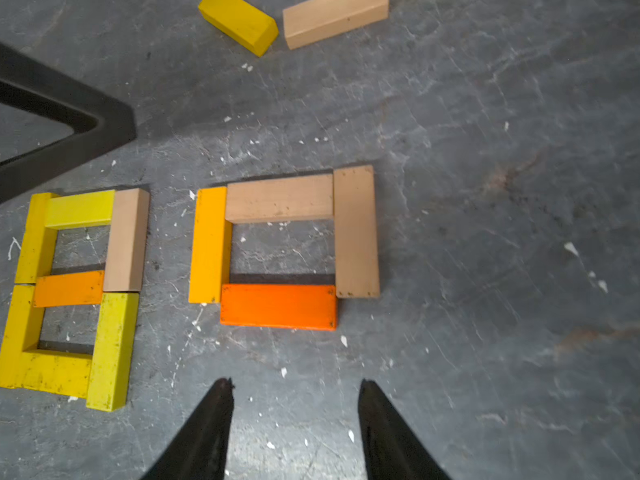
* **breadth of the yellow block at (x=108, y=382):** 1.3 inches
* **true distance the yellow block at (x=108, y=382) to the yellow bar at (x=81, y=210):** 6.2 inches
